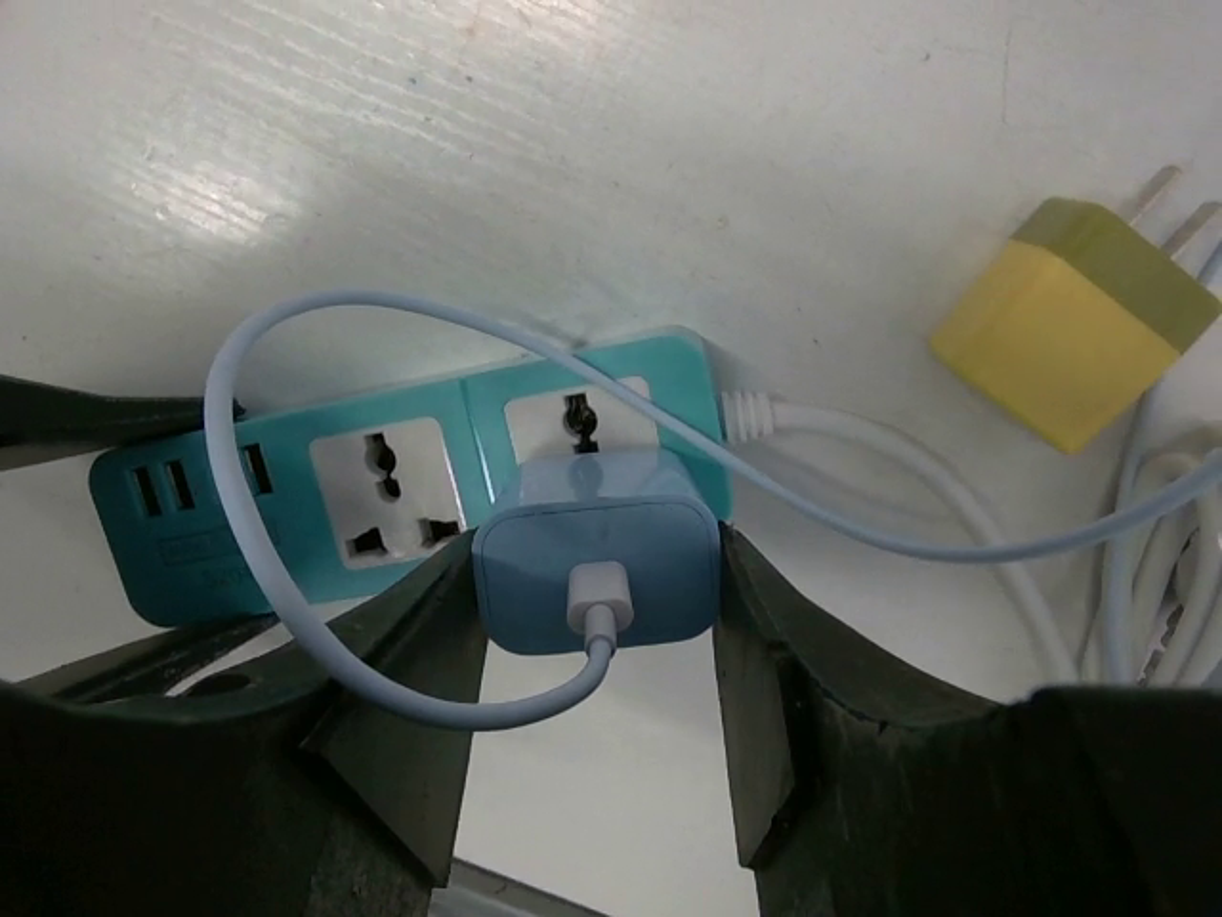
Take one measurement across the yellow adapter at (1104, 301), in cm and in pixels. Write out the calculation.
True size: about 4.4 cm
Opposite edges: (1018, 231), (1175, 359)
Size in pixels = sqrt((1175 - 1018)^2 + (359 - 231)^2) = 203 px
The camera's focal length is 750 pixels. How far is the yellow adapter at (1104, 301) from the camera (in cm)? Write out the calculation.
Distance = focal length * true size / size in pixels = 750 * 4.4 / 203 = 16.3 cm
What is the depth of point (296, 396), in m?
0.207
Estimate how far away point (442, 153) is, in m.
0.181
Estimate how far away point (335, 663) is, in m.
0.080
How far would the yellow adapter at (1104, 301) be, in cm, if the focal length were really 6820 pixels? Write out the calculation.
Distance = focal length * true size / size in pixels = 6820 * 4.4 / 203 = 147.8 cm
